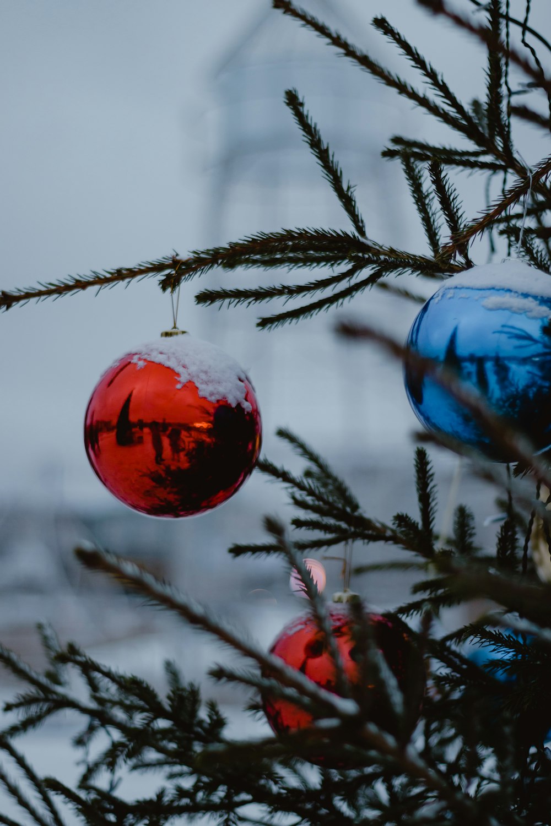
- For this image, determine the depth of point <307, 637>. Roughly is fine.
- About 51 centimeters.
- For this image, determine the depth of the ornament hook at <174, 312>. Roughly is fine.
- About 54 centimeters.
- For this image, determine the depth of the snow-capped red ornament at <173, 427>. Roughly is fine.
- About 50 centimeters.
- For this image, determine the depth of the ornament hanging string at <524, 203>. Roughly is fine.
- About 46 centimeters.
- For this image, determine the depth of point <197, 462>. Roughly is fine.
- About 51 centimeters.
